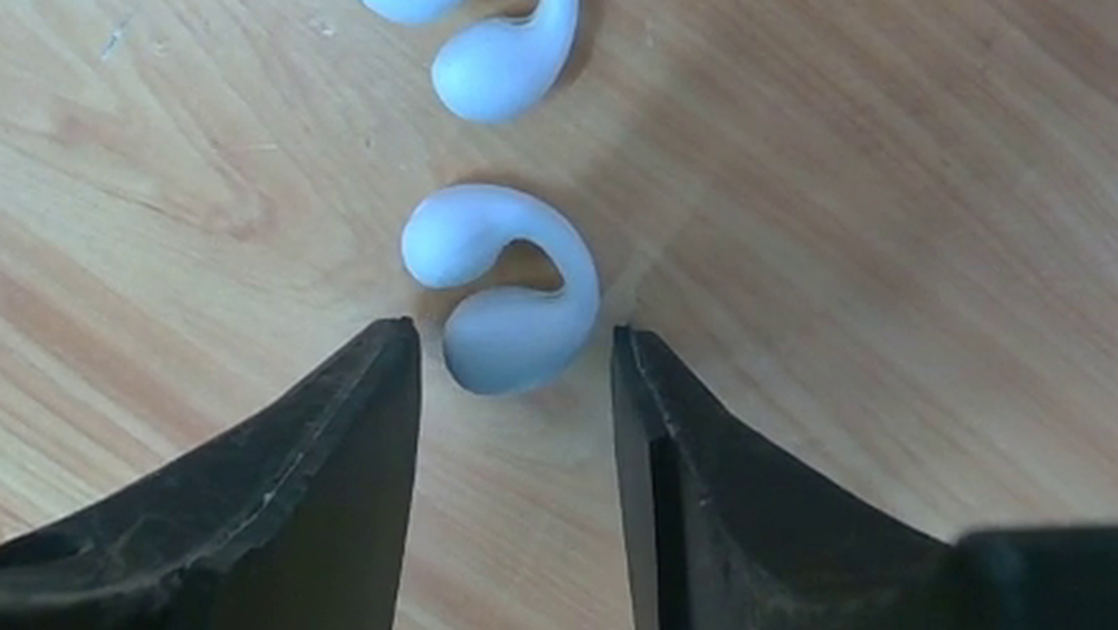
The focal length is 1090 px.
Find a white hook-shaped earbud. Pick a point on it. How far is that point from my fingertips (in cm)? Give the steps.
Where the fingertips would meet: pixel (519, 350), depth: about 14.9 cm
White hook-shaped earbud: pixel (517, 327), depth: about 14.7 cm
Forward = object depth - fingertip depth = 14.7 - 14.9 = -0.2 cm
Right of the fingertips: about 0.0 cm
Down from the fingertips: about -0.3 cm
Distance = sqrt(forward^2 + right^2 + down^2) = sqrt((-0.2)^2 + 0.0^2 + (-0.3)^2) = 0.4 cm
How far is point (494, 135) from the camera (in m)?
0.140
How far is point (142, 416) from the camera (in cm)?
17.5
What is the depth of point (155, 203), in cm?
15.5
